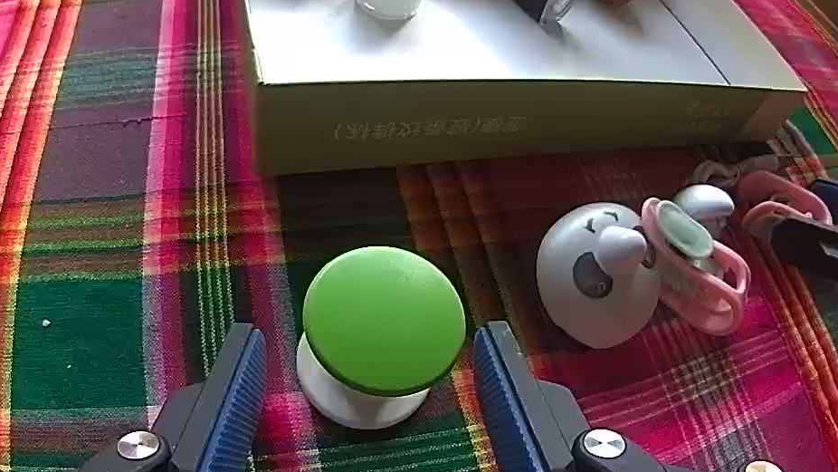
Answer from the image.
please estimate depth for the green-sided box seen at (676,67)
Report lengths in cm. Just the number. 24.0
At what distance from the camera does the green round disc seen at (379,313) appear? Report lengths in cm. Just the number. 11.0
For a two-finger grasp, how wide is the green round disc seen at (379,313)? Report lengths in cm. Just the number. 3.3
